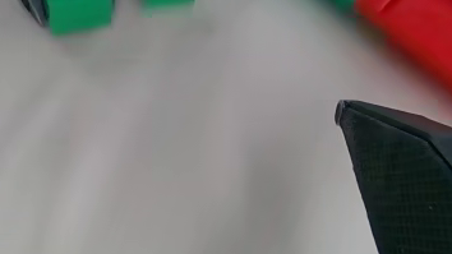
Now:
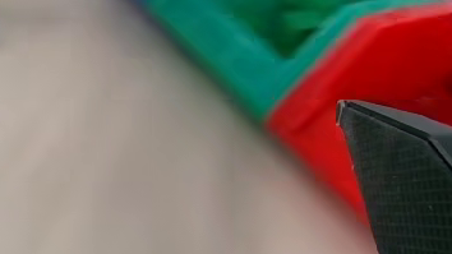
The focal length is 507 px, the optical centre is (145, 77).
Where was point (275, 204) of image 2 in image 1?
[360, 77]
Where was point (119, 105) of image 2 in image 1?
out of view
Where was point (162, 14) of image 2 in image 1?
out of view
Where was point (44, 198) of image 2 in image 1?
[154, 72]
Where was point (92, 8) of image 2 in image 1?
out of view
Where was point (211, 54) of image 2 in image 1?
out of view
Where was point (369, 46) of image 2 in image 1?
out of view
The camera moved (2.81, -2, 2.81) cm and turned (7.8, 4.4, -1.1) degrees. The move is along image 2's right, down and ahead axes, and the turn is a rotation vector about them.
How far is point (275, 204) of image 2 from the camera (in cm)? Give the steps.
Same point in image 1: (360, 77)
Lens distortion: small
Corrected for the turn = (360, 77) rotated by (-7.8, -4.4, 1.1) degrees = (317, 149)
Shift in y = 149 - 204 = -55 px
Pixels from centre = 149 - 77 = 72 px
Depth = (focal length × move down - pixels from centre × move ahead) / shift = (507 × (-2) - 72 × 2.81) / (-55) = (-1014 - 202.32) / (-55) = -1216.32 / (-55) = 22.1 cm
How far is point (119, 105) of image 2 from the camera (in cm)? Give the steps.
Same point in image 1: out of view, so can't triangulate
Depth ≈ 26.5 cm
